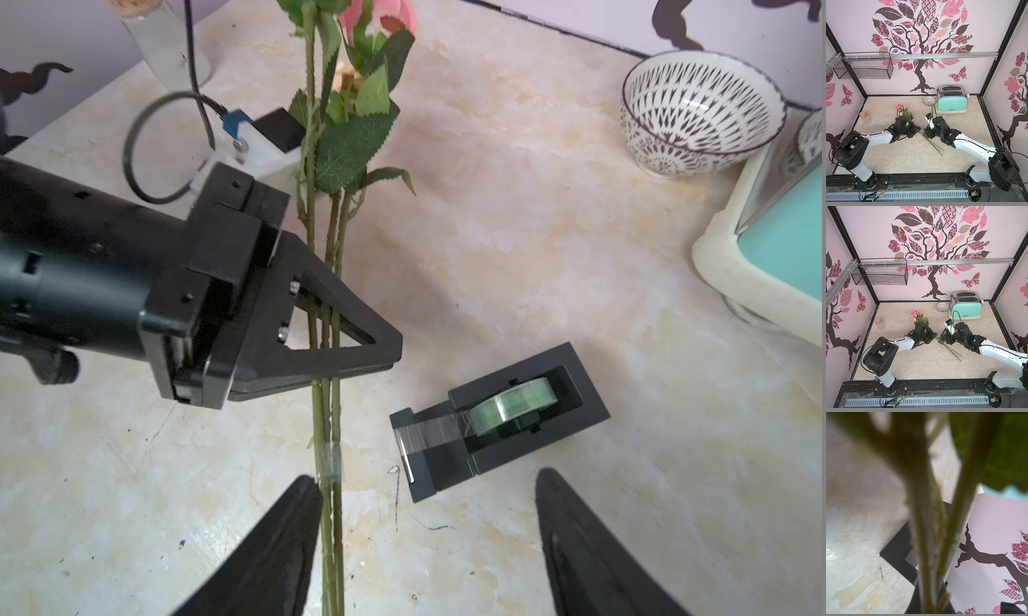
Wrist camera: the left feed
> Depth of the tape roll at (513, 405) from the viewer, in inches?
7.0 in
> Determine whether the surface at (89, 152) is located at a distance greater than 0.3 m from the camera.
Yes
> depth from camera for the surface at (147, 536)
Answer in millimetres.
243 mm
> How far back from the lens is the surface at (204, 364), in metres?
0.132 m
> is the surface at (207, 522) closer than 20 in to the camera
Yes
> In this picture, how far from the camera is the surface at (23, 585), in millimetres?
241 mm
